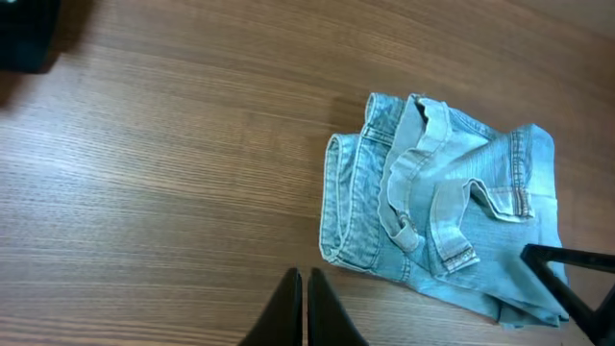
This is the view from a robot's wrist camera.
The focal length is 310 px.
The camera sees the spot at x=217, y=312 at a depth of 29.9 cm.
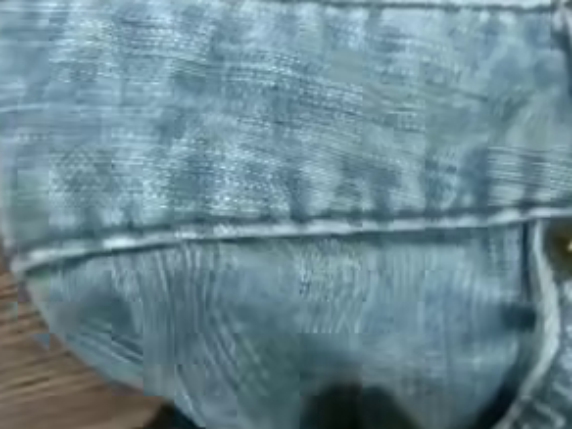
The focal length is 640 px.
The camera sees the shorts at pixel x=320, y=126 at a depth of 9.9 cm.
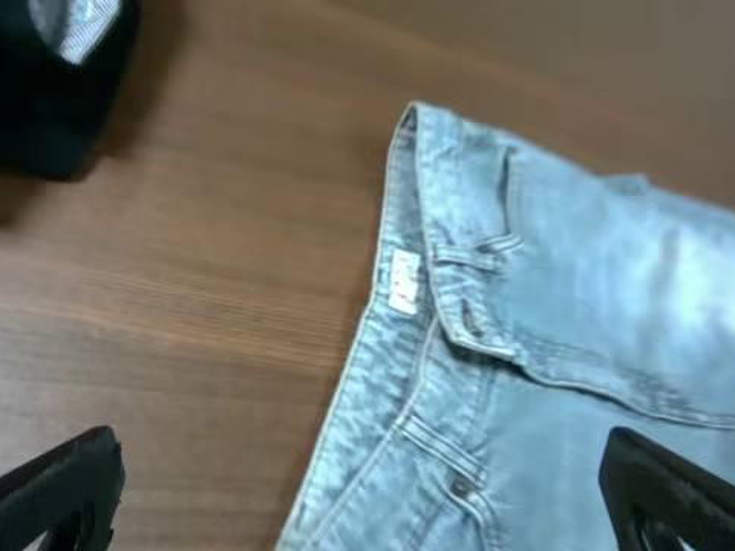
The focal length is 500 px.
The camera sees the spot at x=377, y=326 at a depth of 29.8 cm.
